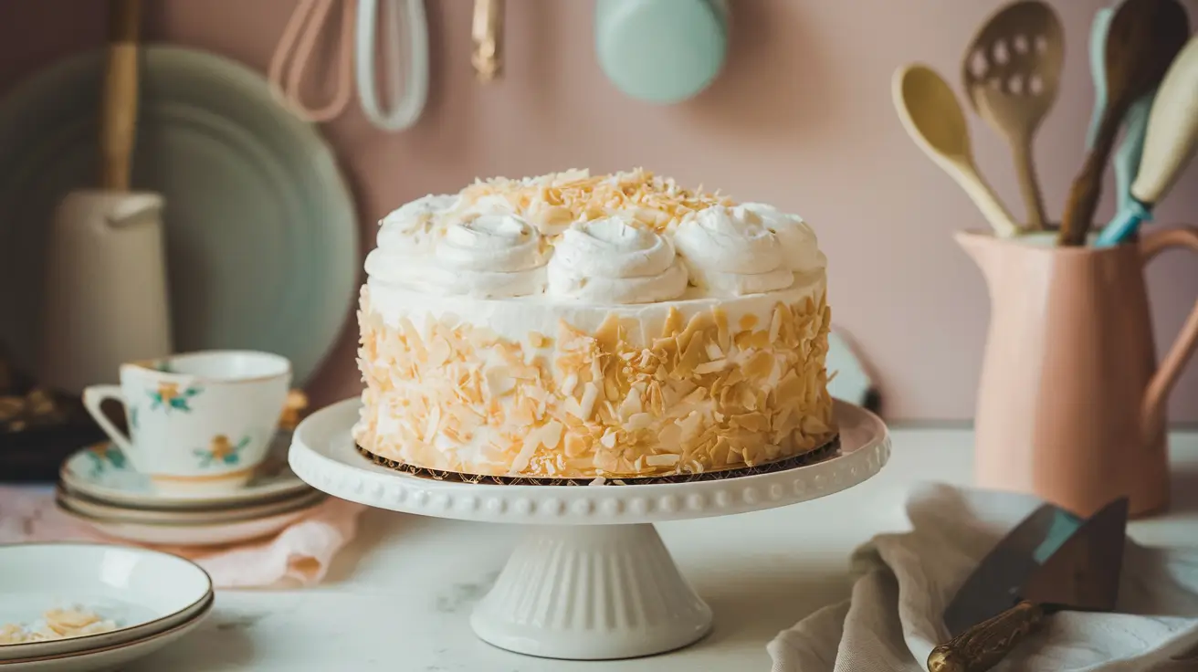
real length of the white cake stand: 284 millimeters
bigger of the stacked white plate at (183, 511) and the layer cake: the layer cake
the white saucer at (189, 530) z-depth: 1134 millimeters
dist the layer cake at (591, 332) to the white saucer at (189, 530): 302 millimeters
required jaw opening for the floral teacup: 102 millimeters
object length the white saucer at (189, 530): 142 millimeters
